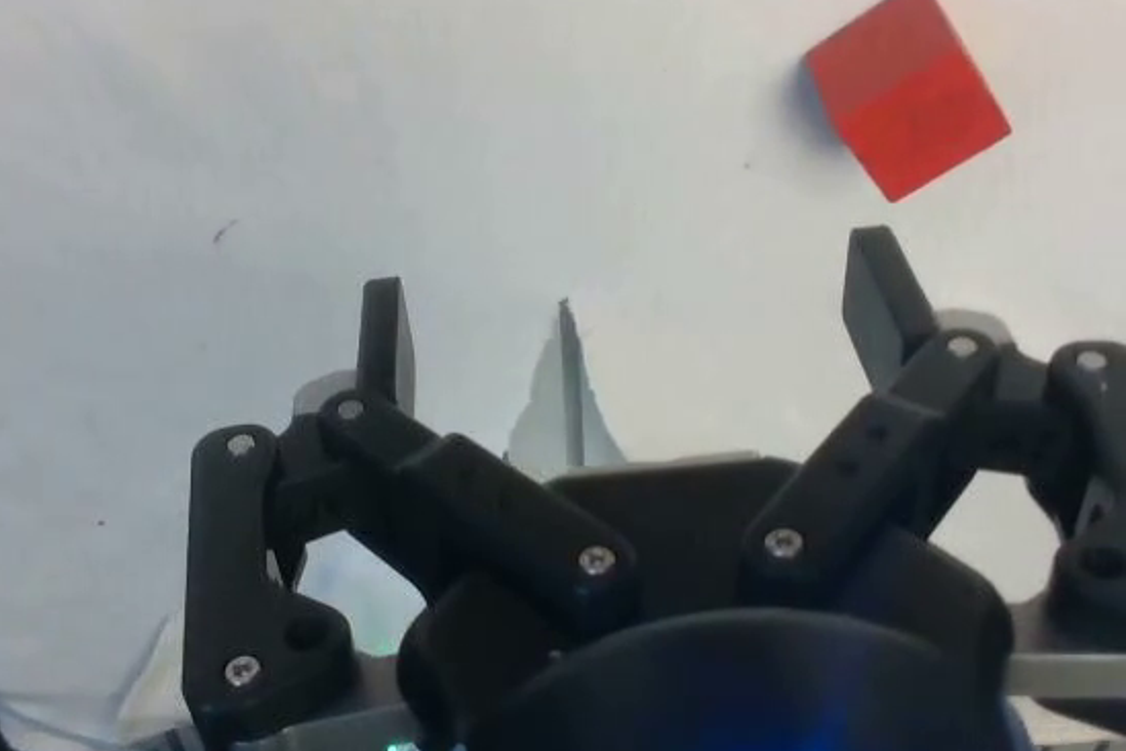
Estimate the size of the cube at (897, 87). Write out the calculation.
Physical size ≈ 6.8 cm
Endpoints: (855, 18), (949, 170)
Apparent size = √((949 - 855)² + (170 - 18)²) = 179 px
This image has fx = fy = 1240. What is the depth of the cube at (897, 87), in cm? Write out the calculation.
Distance from the camera = focal length · physical size / apparent size = 1240 · 6.8 / 179 = 47.1 cm
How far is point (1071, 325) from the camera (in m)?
0.595
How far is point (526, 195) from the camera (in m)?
0.532
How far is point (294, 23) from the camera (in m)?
0.474
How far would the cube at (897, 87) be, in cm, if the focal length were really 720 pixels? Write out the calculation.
Distance from the camera = focal length · physical size / apparent size = 720 · 6.8 / 179 = 27.4 cm
